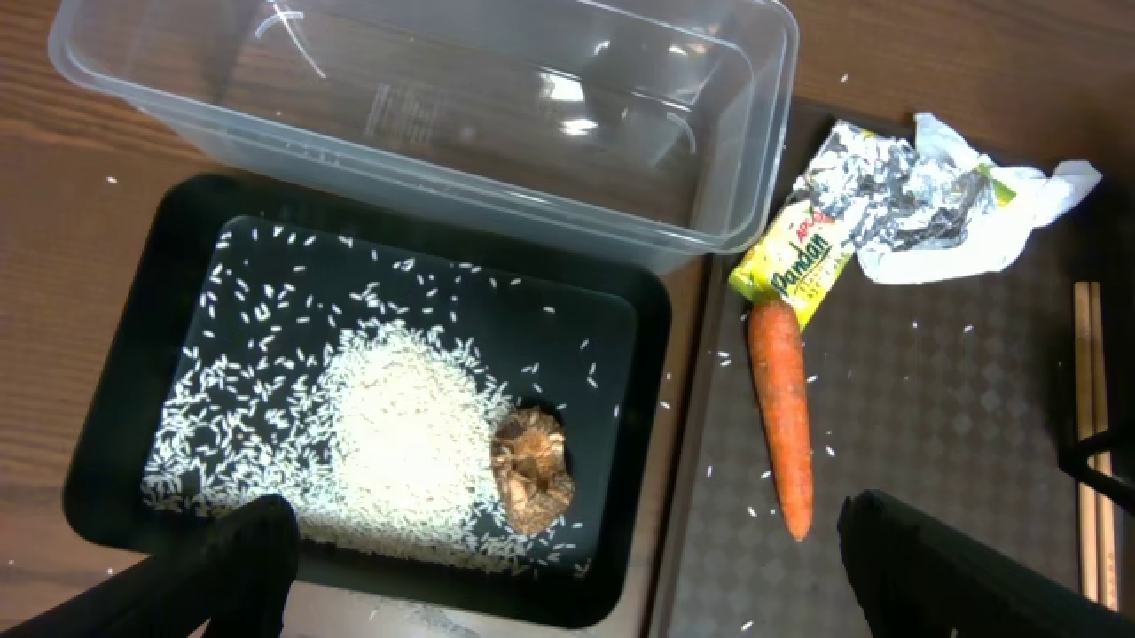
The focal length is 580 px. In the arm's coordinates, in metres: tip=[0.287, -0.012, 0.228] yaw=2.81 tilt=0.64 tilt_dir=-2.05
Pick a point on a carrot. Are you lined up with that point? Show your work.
Carrot: at (774, 328)
Going straight down, the gripper lands at: (524, 452)
Gap right in the picture: about 0.138 m
Gap up in the picture: about 0.067 m
Picture right, in the arm's axes = (cos(yaw), sin(yaw)) = (cos(2.81), sin(2.81)) = (-0.946, 0.326)
Picture up, in the arm's axes = (-sin(yaw), cos(yaw)) = (-0.326, -0.946)
Move = gap right * picture right + gap up * picture up = 0.138 * (-0.946, 0.326) + 0.067 * (-0.326, -0.946) = (-0.152, -0.018) m
Target = tip + move = (0.287, -0.012) + (-0.152, -0.018) = (0.135, -0.030) m
Distance to move = sqrt((-0.152)^2 + (-0.018)^2) = 0.153 m
Lined up (within 0.02 m)? 0.153 >= 0.02, so no
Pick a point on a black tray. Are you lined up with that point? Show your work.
Black tray: at (609, 298)
Going straight down, the gripper lands at: (524, 452)
Gap right in the picture: about 0.049 m
Gap up in the picture: about 0.088 m
Picture right, in the arm's axes = (cos(yaw), sin(yaw)) = (cos(2.81), sin(2.81)) = (-0.946, 0.326)
Picture up, in the arm's axes = (-sin(yaw), cos(yaw)) = (-0.326, -0.946)
Move = gap right * picture right + gap up * picture up = 0.049 * (-0.946, 0.326) + 0.088 * (-0.326, -0.946) = (-0.075, -0.067) m
Target = tip + move = (0.287, -0.012) + (-0.075, -0.067) = (0.212, -0.079) m
Distance to move = sqrt((-0.075)^2 + (-0.067)^2) = 0.101 m
Lined up (within 0.02 m)? 0.101 >= 0.02, so no
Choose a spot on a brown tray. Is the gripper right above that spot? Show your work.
Brown tray: at (935, 357)
Going straight down, the gripper lands at: (524, 452)
Gap right in the picture: about 0.254 m
Gap up in the picture: about 0.057 m
Picture right, in the arm's axes = (cos(yaw), sin(yaw)) = (cos(2.81), sin(2.81)) = (-0.946, 0.326)
Picture up, in the arm's axes = (-sin(yaw), cos(yaw)) = (-0.326, -0.946)
Move = gap right * picture right + gap up * picture up = 0.254 * (-0.946, 0.326) + 0.057 * (-0.326, -0.946) = (-0.259, 0.029) m
Target = tip + move = (0.287, -0.012) + (-0.259, 0.029) = (0.028, 0.017) m
Distance to move = sqrt((-0.259)^2 + 0.029^2) = 0.261 m
Lined up (within 0.02 m)? 0.261 >= 0.02, so no
